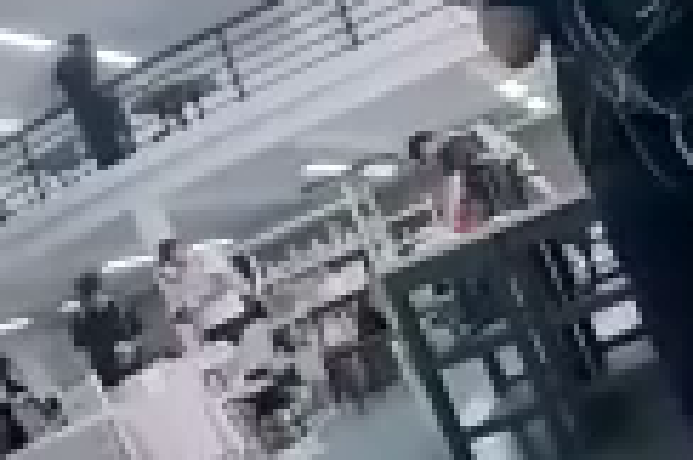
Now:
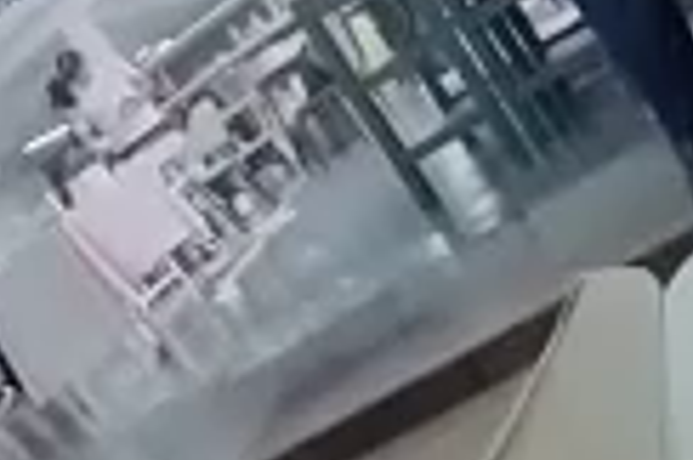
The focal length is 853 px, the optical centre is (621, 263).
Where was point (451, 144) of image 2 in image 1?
[502, 431]
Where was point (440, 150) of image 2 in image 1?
[491, 434]
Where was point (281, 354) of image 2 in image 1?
out of view
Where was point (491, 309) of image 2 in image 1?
out of view
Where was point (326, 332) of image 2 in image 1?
out of view
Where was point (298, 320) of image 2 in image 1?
out of view
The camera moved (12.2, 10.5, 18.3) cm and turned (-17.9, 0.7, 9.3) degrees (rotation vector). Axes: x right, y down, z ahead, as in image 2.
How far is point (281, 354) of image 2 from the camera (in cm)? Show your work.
Match in image 1: out of view, so can't triangulate
Depth ≈ 245.0 cm
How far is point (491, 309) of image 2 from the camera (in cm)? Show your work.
Match in image 1: out of view, so can't triangulate
Depth ≈ 195.9 cm
